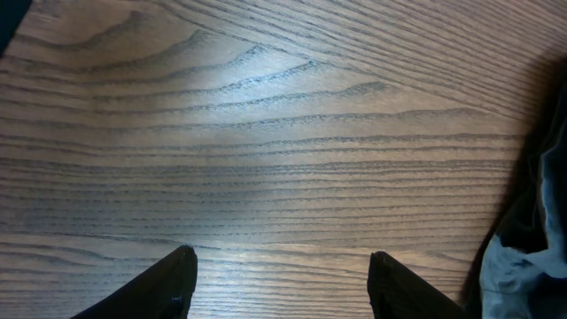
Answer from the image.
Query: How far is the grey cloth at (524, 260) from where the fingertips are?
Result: 11.0 in
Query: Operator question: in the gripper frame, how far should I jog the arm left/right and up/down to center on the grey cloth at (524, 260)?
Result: right 8.6 in; down 4.9 in
